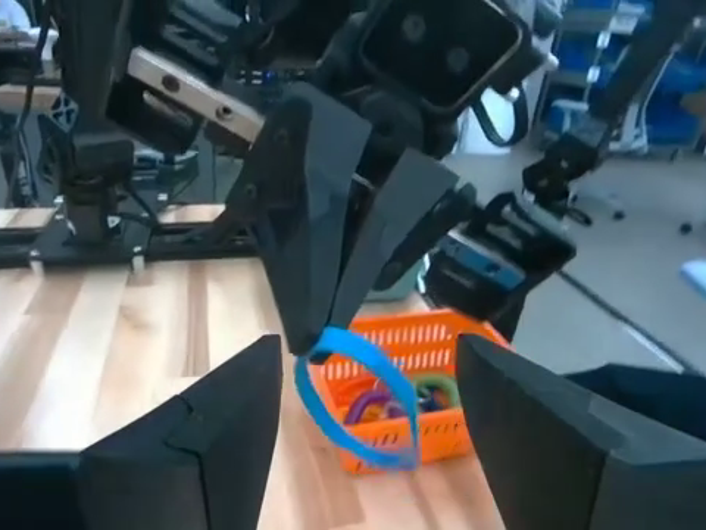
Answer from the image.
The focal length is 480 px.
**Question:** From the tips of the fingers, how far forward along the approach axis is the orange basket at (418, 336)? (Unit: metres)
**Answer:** The orange basket at (418, 336) is 0.263 metres ahead.

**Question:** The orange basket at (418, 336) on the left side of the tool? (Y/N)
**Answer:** N

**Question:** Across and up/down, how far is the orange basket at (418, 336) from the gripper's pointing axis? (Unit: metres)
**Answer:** Go 0.062 metres right and 0.135 metres down.

